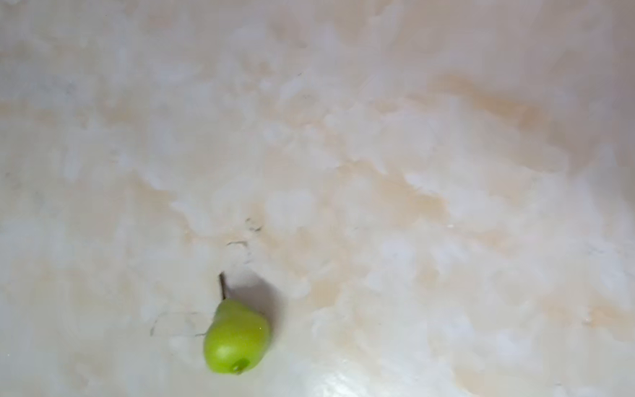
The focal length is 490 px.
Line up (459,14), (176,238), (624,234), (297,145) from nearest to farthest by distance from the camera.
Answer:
(624,234)
(459,14)
(297,145)
(176,238)

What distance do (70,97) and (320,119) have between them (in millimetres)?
156

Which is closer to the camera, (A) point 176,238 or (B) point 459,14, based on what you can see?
(B) point 459,14

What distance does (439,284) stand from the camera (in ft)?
0.699

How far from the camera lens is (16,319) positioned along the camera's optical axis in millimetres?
320

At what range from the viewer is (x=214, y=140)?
26.4 cm

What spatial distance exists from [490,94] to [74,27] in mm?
238

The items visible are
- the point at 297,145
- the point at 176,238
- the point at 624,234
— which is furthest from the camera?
the point at 176,238

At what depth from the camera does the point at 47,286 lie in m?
0.310

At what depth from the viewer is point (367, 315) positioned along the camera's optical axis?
0.227 m

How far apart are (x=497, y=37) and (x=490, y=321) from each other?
11.7 cm

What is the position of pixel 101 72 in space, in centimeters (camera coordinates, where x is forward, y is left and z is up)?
(29.5, 11.7, 6.6)

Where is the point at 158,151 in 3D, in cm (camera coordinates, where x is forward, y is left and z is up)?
(27.8, 8.2, 2.3)

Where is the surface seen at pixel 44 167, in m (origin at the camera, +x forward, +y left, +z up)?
(0.312, 0.155, 0.016)

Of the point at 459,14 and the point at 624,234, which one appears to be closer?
the point at 624,234

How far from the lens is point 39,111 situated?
314mm

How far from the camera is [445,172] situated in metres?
0.213

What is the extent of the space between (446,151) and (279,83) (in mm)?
90

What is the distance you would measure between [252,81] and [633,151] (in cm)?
17.9

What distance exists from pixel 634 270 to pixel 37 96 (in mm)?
330

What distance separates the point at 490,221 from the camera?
0.204 m

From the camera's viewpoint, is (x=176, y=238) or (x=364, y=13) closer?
(x=364, y=13)

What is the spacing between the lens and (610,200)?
184 mm
